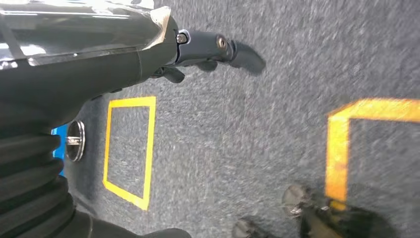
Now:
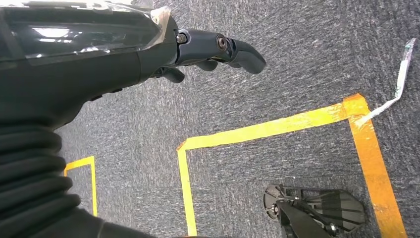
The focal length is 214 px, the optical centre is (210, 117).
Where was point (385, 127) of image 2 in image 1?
out of view
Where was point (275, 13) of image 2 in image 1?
out of view
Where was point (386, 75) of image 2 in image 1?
out of view
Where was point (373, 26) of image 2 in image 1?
out of view
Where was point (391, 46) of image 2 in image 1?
out of view
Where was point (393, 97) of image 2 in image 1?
out of view
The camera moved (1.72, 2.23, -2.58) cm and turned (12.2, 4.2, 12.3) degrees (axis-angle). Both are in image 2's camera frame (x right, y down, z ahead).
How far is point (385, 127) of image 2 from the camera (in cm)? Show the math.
Same point in image 1: out of view, so can't triangulate
Depth by eye ≈ 26.1 cm
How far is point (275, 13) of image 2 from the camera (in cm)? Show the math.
Same point in image 1: out of view, so can't triangulate
Depth by eye ≈ 34.9 cm
